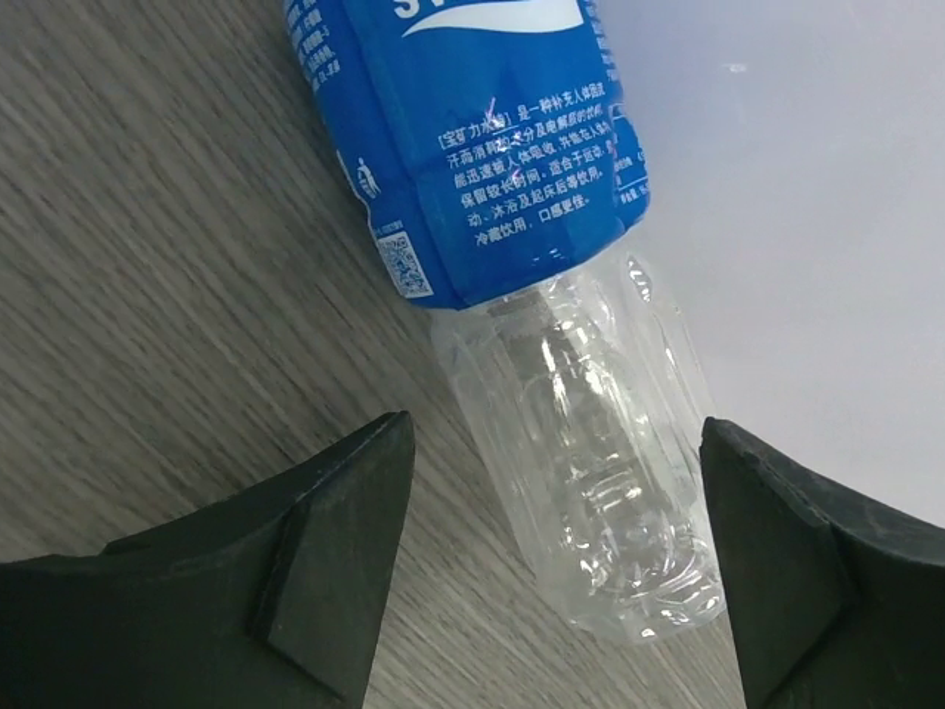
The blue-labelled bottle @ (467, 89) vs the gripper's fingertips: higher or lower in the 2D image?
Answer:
higher
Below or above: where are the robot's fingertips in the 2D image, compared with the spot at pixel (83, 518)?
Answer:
above
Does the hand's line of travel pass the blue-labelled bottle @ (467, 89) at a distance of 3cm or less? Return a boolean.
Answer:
false
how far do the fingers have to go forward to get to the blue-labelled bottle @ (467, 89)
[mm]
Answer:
17mm
